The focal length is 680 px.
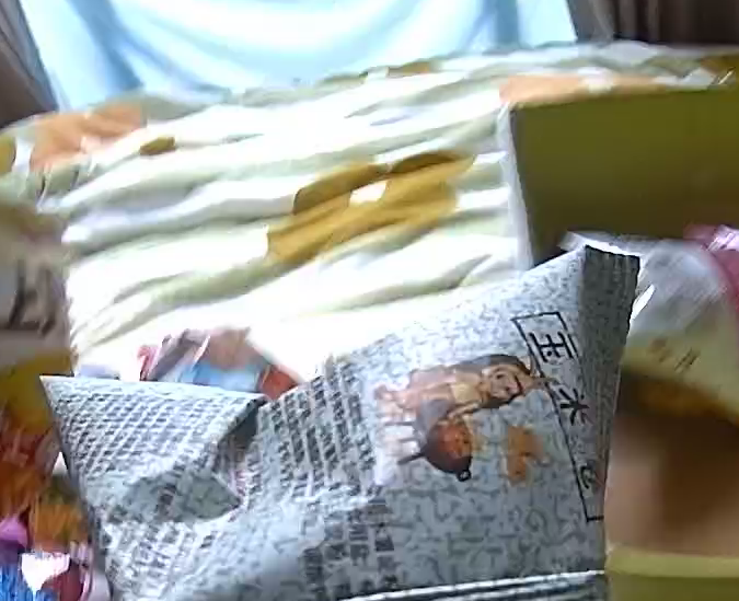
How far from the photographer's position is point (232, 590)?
0.080 m

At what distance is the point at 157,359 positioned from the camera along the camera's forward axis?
1.190ft

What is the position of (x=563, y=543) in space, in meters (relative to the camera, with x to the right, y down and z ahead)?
(0.026, 0.032, 0.083)

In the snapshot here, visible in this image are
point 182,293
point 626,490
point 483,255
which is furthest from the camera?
point 182,293

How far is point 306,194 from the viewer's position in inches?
38.38

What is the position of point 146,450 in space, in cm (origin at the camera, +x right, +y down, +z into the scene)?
(-3.4, 2.2, 9.6)

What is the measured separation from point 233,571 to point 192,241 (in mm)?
942

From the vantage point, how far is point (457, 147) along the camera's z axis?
96.9cm

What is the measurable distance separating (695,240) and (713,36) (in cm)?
130.4

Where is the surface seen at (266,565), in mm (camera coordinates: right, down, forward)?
(-13, 34, 81)

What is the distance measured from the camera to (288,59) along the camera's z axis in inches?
62.72

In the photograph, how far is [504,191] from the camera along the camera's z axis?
887mm

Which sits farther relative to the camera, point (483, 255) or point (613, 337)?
point (483, 255)

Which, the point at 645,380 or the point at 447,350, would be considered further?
the point at 645,380

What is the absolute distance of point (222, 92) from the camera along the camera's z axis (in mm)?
1430

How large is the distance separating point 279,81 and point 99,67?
48.0cm

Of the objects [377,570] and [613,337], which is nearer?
[377,570]

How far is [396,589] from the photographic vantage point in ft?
0.260

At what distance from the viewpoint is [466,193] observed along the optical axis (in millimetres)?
890

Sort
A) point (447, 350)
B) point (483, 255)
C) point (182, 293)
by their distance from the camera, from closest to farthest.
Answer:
1. point (447, 350)
2. point (483, 255)
3. point (182, 293)

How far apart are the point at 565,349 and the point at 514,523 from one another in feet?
0.091

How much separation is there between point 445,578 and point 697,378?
26.8cm

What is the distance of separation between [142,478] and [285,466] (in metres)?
0.022
